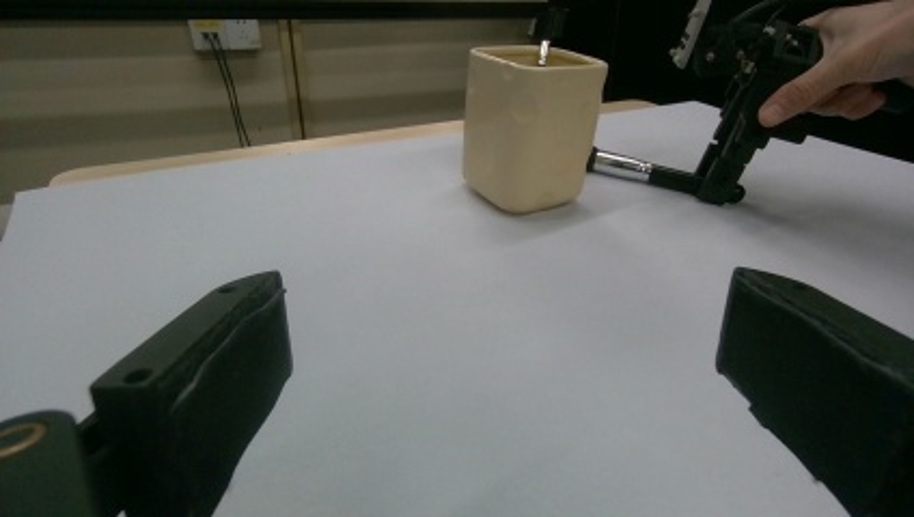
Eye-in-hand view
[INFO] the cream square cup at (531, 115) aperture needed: 97 millimetres.
